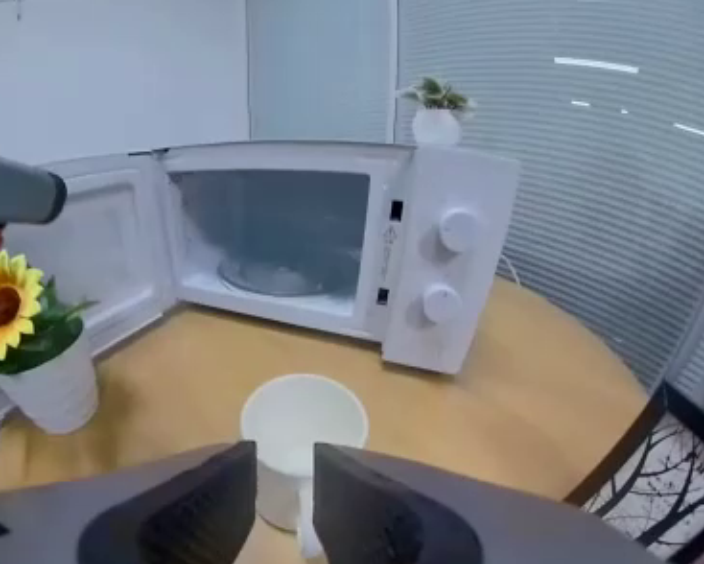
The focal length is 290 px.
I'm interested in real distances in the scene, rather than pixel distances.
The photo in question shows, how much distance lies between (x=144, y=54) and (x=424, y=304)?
199.0 centimetres

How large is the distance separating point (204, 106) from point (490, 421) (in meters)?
1.989

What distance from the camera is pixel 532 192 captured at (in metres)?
0.801

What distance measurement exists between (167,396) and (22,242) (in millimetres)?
235

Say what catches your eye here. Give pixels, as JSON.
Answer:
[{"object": "cup", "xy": [304, 430]}]

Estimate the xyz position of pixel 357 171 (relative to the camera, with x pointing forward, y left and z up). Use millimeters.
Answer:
(305, -9, 118)

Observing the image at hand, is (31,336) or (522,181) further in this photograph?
(522,181)

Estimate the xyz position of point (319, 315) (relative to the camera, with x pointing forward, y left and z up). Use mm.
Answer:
(386, 43, -45)

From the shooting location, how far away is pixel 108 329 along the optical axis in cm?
29.3

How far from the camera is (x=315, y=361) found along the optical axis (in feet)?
1.183

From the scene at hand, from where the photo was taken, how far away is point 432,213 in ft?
0.909

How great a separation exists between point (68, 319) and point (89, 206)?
0.143 meters

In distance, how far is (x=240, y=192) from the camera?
0.569 m

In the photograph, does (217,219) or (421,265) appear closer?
(421,265)

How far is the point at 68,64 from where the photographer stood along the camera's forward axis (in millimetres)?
876

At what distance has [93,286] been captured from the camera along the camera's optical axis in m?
0.272

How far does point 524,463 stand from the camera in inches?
9.89

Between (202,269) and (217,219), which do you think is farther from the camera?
(217,219)
